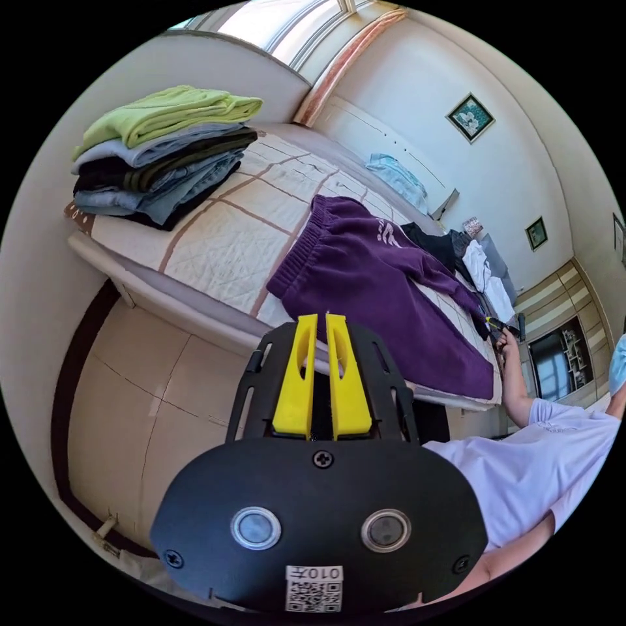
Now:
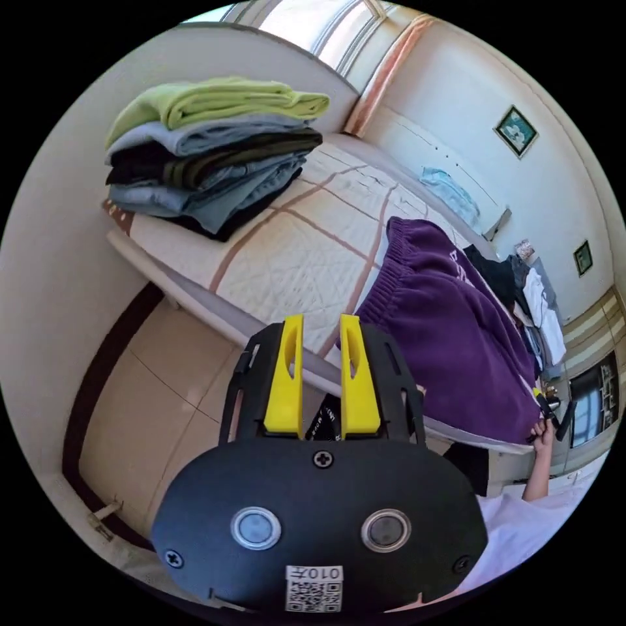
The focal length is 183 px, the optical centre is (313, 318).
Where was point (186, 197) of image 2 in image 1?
[140, 198]
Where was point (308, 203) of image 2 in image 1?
[242, 192]
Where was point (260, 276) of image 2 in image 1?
[199, 255]
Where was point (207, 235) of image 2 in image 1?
[155, 227]
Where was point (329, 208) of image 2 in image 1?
[261, 195]
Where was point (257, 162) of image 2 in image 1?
[196, 163]
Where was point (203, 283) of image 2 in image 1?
[154, 266]
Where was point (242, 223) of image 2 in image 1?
[184, 214]
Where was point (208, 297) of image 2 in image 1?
[159, 278]
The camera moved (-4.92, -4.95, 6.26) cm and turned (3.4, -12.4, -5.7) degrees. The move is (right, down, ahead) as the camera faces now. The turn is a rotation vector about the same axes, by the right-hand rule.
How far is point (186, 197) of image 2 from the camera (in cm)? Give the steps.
Match in image 1: (140, 198)
Lens distortion: too large to triangulate
Estimated depth ≈ 16.0 cm
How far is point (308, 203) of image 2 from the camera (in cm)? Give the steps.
Match in image 1: (242, 192)
Lens distortion: too large to triangulate
Estimated depth ≈ 34.9 cm
